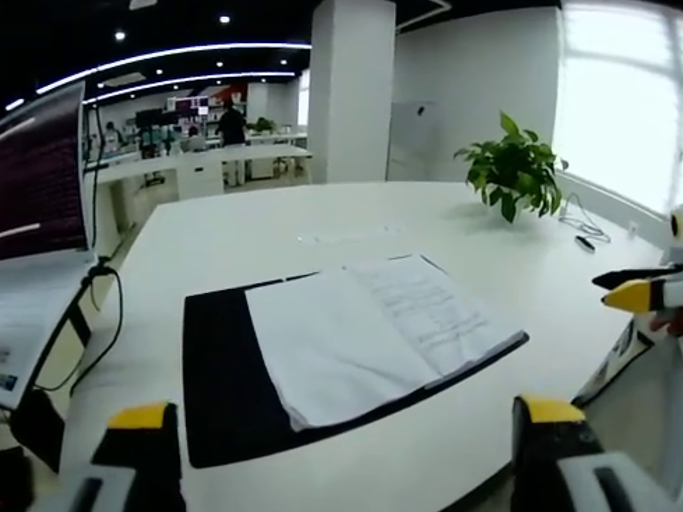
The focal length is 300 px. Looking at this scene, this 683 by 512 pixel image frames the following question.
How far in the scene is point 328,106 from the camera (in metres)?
2.668

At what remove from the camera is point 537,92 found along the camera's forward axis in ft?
6.354

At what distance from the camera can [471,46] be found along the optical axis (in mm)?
2436

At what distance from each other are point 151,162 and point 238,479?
303.9 cm

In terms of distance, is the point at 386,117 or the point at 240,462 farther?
the point at 386,117

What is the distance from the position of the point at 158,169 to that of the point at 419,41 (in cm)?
354.9

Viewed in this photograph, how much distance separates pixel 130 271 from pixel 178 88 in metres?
7.427

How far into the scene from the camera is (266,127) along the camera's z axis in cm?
532.2

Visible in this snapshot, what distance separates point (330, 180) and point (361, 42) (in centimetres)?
156.0

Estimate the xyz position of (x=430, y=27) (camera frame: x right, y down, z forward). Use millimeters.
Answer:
(1151, -3038, 2874)

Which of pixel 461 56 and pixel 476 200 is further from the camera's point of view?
pixel 461 56

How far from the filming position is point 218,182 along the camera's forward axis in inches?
87.74

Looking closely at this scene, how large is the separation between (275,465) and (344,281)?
0.341m

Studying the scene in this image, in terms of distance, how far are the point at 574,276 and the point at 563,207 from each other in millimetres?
821

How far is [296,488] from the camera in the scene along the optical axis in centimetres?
20.2

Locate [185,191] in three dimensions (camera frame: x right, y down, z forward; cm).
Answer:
(-127.9, -53.9, 213.3)

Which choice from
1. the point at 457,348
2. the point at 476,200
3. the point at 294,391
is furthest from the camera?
the point at 476,200

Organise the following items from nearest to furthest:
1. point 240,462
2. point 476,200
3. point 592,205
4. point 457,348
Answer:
point 240,462
point 457,348
point 476,200
point 592,205

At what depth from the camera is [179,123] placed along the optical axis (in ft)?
13.743

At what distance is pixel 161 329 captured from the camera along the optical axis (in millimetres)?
386

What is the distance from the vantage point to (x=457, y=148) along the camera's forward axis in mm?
2953

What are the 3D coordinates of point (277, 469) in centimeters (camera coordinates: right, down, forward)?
(-6.2, 20.1, 22.0)

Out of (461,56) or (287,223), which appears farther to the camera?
(461,56)
